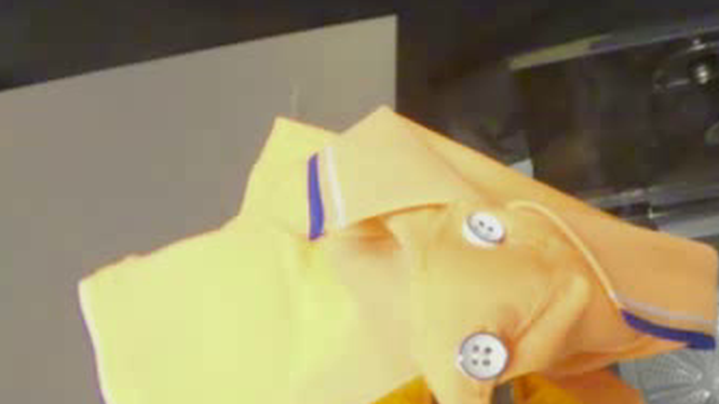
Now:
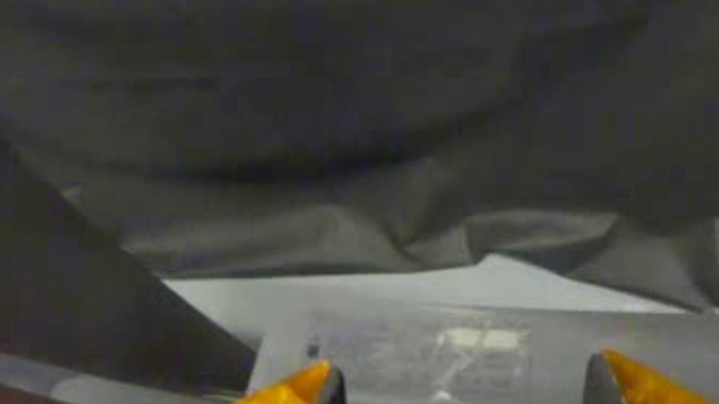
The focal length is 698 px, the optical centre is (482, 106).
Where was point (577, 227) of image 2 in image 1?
hidden
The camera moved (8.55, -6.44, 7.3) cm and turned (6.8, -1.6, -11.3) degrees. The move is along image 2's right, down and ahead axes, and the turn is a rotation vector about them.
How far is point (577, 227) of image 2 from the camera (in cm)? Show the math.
Same point in image 1: hidden, so can't triangulate
Depth ~ 112.3 cm
